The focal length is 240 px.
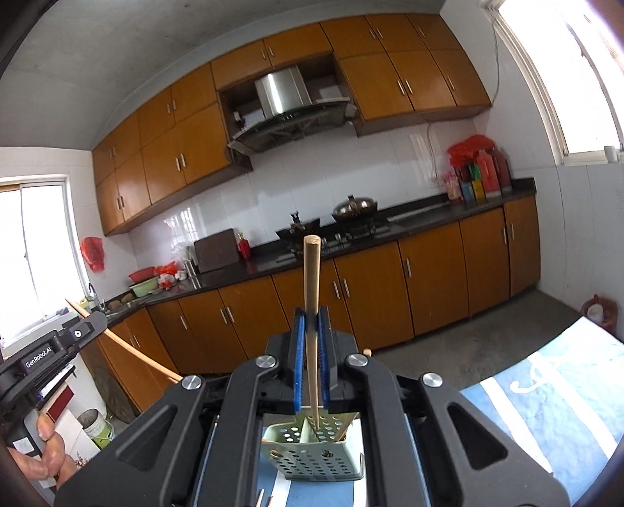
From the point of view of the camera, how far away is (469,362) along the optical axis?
1035mm

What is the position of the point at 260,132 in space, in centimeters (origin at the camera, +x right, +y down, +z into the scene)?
(-33.0, -77.7, 138.6)

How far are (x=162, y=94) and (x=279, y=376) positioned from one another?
230.2cm

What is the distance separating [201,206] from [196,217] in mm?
118

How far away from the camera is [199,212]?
197.9 centimetres

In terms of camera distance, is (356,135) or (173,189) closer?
(173,189)

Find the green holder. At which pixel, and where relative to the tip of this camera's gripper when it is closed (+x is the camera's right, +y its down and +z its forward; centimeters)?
(312, 456), offset (0.0, 22.6, 9.9)

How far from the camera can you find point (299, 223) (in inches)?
58.16

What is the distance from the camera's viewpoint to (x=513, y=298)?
4.374 feet

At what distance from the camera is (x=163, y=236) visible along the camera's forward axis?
6.792ft

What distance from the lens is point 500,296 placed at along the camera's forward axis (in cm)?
128.3

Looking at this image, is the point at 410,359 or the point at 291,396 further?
the point at 410,359

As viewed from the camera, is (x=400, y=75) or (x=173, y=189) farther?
(x=173, y=189)

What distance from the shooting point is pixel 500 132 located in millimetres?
1264

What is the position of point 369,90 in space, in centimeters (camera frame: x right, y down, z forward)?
(38.2, -108.8, 130.8)

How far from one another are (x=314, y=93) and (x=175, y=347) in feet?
7.79

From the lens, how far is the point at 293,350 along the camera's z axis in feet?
0.29

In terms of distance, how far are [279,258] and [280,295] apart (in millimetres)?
274
